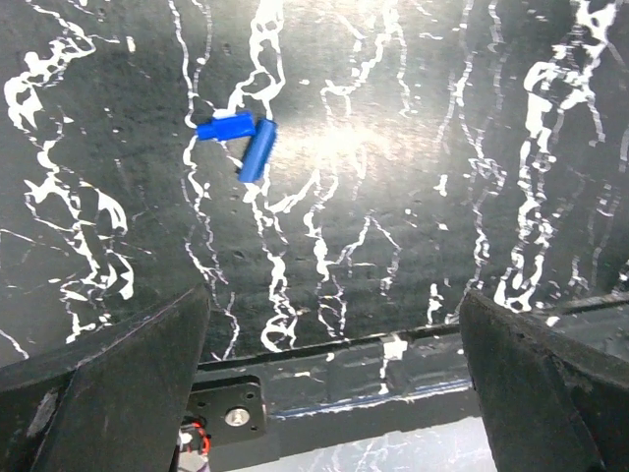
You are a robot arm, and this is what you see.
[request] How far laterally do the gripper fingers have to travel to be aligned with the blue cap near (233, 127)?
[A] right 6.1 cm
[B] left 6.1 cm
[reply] B
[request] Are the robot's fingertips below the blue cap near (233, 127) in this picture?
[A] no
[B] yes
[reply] B
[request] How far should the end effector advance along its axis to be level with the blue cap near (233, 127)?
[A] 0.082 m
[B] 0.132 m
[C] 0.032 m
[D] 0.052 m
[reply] B
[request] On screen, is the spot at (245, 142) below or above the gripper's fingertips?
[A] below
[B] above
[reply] B
